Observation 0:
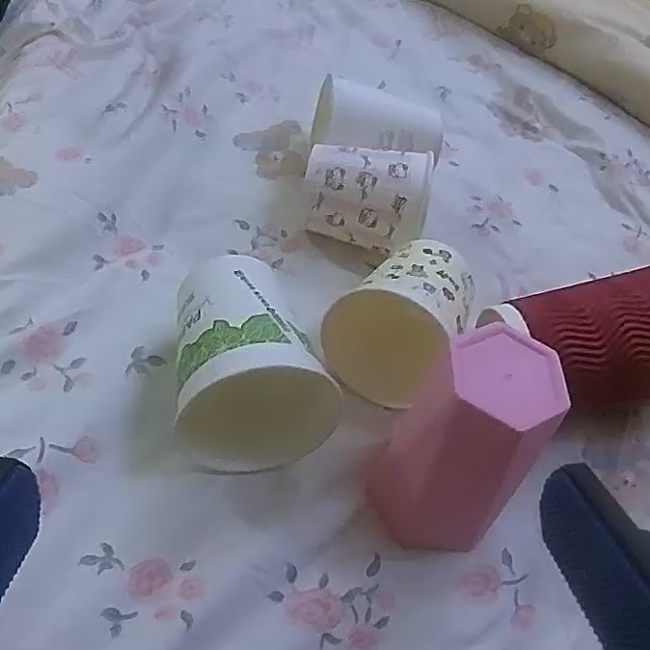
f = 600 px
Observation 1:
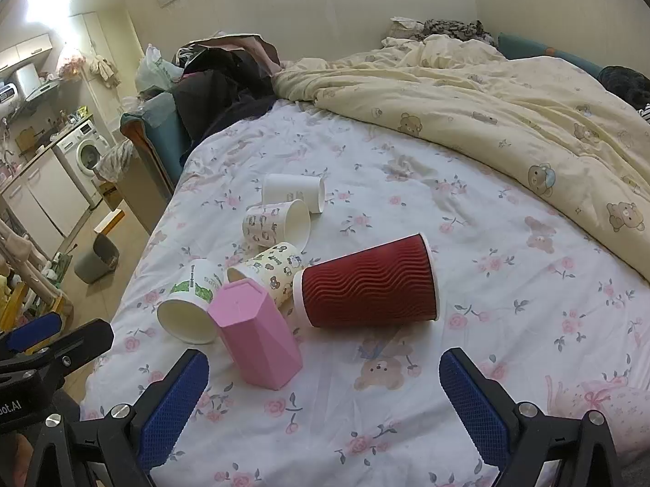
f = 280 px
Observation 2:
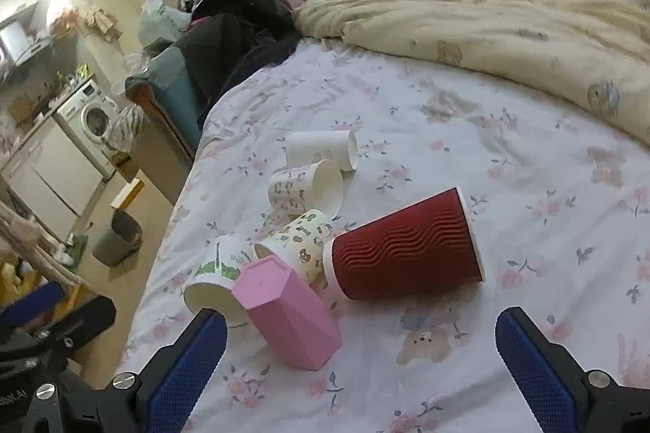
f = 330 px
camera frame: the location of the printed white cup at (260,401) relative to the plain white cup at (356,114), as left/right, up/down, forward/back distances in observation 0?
Left: 5.6 cm / down: 16.1 cm / back: 13.1 cm
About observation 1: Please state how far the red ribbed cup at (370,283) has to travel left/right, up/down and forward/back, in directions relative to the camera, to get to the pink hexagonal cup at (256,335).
Left: 9.2 cm / down: 4.0 cm / back: 3.1 cm
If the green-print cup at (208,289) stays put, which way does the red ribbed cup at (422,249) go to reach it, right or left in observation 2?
Left
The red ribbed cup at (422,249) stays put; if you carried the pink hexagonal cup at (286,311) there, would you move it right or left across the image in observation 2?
Right
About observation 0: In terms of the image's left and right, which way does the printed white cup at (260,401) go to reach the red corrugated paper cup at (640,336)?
Right
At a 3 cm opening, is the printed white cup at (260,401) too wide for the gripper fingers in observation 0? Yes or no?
Yes
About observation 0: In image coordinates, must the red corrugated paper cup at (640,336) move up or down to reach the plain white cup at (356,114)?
Up
